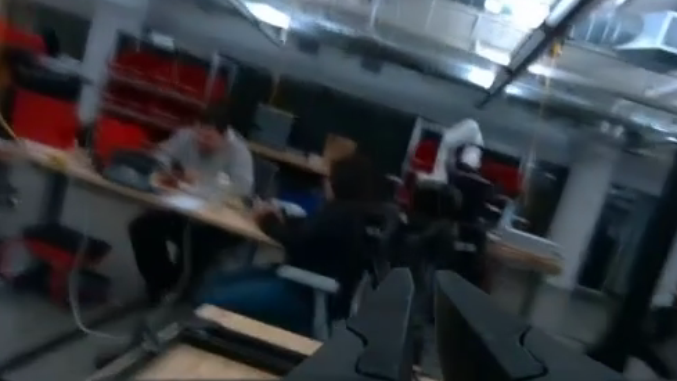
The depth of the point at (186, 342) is 83 cm.
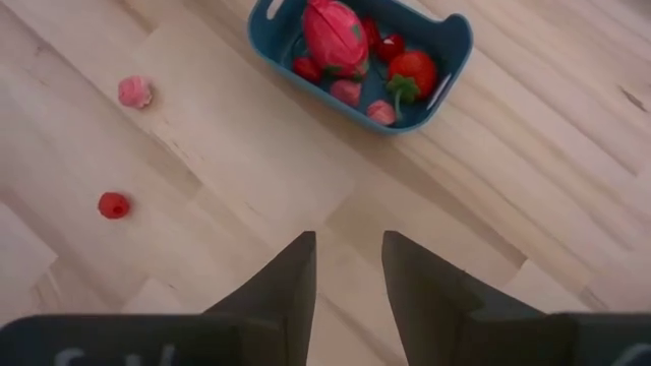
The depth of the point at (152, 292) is 29 cm.
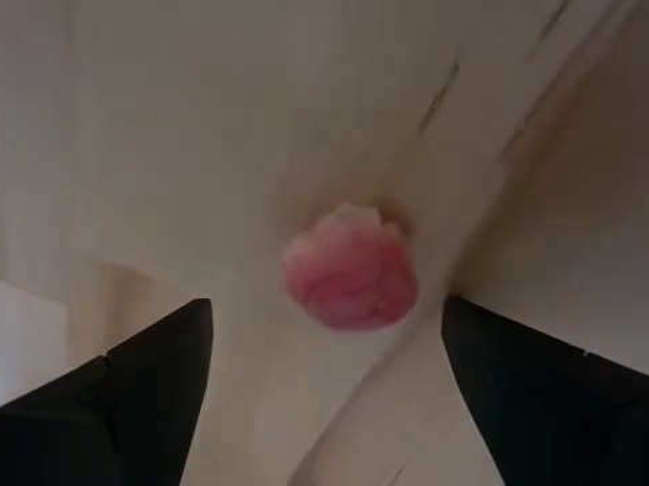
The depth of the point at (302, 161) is 10 cm.
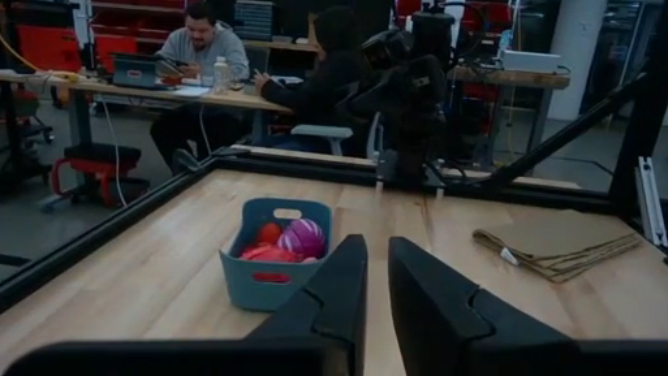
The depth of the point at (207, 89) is 232 cm.
